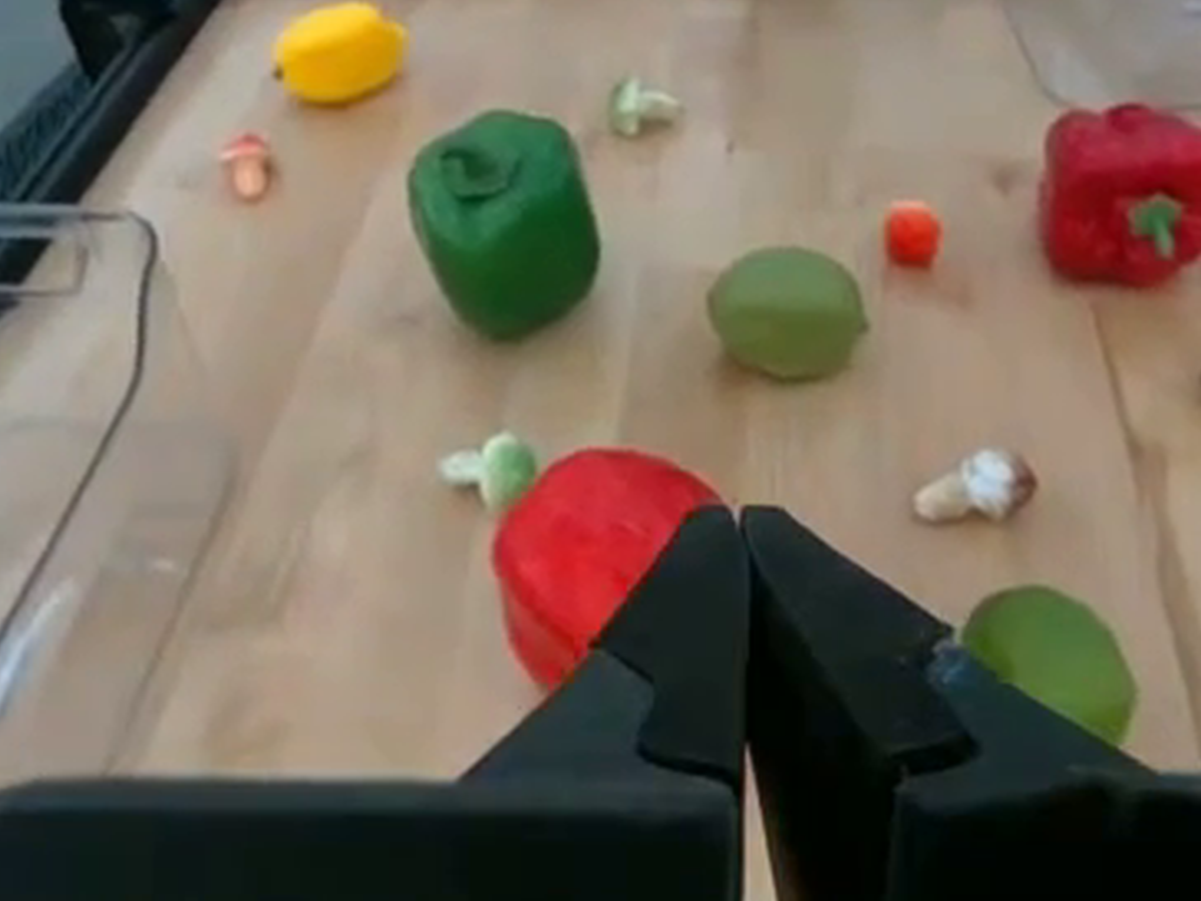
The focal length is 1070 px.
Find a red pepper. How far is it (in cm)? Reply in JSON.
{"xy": [575, 546], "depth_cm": 30.5}
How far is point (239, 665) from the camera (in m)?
0.37
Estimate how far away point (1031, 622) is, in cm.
31.2
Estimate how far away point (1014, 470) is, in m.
0.36
